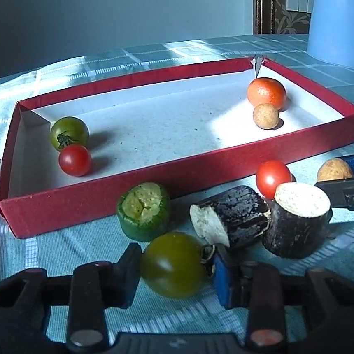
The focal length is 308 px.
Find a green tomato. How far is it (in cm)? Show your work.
Pixel: (172, 265)
Edge pixels: (167, 232), (177, 299)
Span in the image = sqrt((177 - 167)^2 + (299 - 232)^2) = 68 px
True span ≈ 3.2 cm
Depth = focal length * true span / span in the image = 308 * 3.2 / 68 = 14.5 cm
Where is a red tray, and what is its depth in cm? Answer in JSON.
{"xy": [309, 145], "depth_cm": 23.7}
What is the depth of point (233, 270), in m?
0.11
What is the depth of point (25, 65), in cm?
105.2
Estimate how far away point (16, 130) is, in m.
0.27
